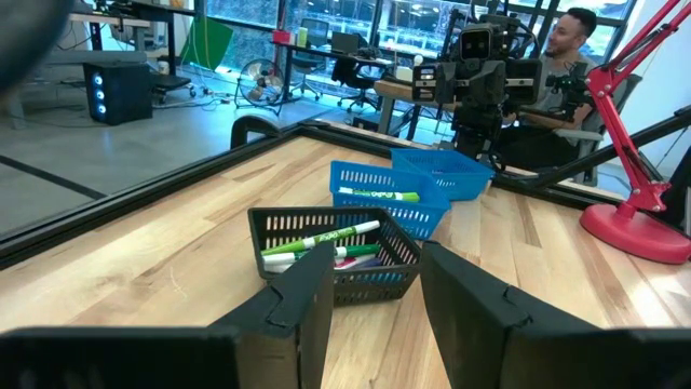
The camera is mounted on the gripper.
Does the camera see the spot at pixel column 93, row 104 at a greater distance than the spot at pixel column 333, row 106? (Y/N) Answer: N
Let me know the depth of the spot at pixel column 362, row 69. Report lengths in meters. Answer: approx. 4.02 m
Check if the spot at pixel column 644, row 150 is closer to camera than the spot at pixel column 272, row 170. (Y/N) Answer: N
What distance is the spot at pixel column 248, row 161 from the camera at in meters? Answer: approx. 0.61 m
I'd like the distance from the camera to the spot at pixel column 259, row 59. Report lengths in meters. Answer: approx. 4.51 m
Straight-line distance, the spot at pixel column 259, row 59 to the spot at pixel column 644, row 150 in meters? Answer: approx. 4.52 m
